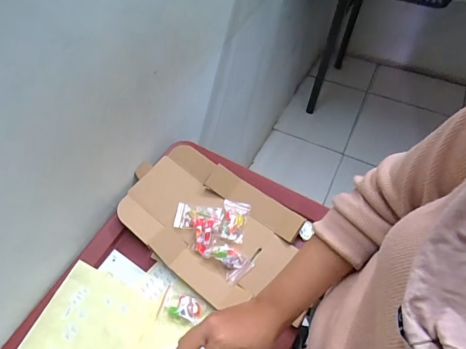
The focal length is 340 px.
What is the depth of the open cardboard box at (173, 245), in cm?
61.2
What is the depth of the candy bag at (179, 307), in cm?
53.4
